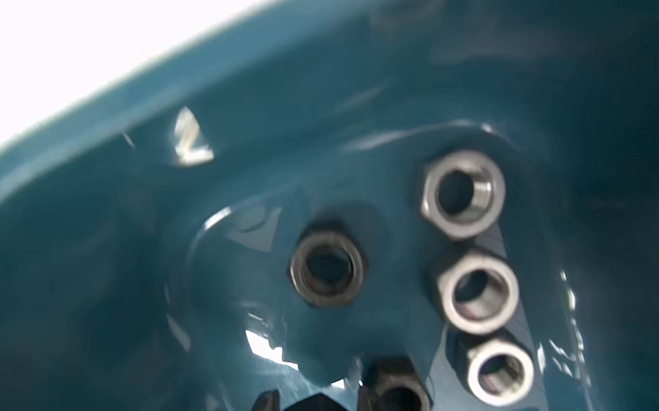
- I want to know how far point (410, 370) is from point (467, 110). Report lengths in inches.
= 3.2
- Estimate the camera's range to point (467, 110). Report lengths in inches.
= 3.8
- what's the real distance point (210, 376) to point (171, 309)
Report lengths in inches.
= 1.1
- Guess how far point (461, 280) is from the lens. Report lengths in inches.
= 4.0
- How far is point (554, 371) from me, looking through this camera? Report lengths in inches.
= 4.1
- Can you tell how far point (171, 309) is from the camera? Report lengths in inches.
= 4.1
